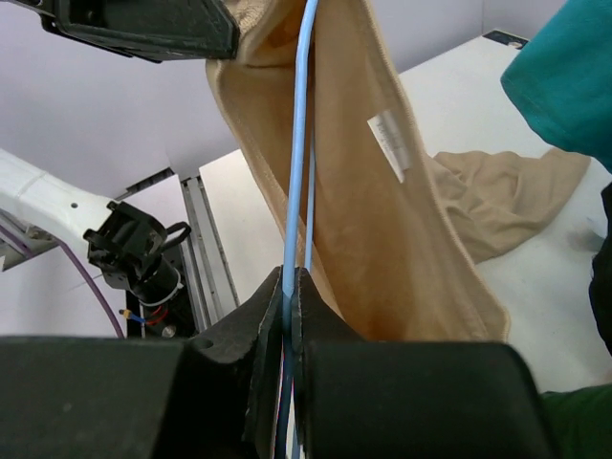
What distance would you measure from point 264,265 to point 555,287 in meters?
0.352

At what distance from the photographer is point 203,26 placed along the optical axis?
155mm

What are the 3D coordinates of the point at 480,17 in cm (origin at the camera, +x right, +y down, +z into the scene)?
(38.1, -47.6, 80.9)

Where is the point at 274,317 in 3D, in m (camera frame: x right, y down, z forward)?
(-0.008, 0.021, 0.096)

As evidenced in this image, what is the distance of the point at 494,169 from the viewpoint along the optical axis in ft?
1.670

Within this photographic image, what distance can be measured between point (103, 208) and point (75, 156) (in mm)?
331

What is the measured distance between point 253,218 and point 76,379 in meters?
0.580

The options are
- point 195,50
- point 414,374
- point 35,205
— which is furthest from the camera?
point 35,205

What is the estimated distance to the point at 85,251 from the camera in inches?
16.83

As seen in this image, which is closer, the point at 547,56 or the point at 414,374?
the point at 414,374

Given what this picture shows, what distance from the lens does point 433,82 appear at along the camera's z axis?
2.383 feet

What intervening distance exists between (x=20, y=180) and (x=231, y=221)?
0.287 meters

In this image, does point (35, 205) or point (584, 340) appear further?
point (35, 205)

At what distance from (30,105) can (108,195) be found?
204mm

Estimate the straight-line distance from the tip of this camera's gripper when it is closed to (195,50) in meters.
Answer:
0.104

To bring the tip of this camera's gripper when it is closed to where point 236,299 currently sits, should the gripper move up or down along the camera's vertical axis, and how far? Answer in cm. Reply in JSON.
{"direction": "down", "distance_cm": 7.3}

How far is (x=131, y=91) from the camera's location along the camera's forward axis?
2.139 ft

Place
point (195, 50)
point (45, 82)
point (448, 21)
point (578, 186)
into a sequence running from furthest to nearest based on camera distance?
point (448, 21) > point (45, 82) > point (578, 186) > point (195, 50)

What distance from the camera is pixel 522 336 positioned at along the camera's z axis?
0.371 m

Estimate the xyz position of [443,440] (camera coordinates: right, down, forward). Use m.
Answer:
(0.011, 0.017, 0.030)

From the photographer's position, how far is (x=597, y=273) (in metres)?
0.230

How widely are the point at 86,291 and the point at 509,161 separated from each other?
67.0 centimetres

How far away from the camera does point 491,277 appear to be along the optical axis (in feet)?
1.388

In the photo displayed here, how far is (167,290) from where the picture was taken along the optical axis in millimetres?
507

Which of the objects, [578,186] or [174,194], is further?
[174,194]

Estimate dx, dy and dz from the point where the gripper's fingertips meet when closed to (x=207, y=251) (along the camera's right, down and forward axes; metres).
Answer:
(-0.152, 0.009, 0.447)

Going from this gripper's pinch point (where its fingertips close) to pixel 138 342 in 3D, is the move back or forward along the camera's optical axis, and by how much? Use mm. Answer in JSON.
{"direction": "back", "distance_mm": 115}
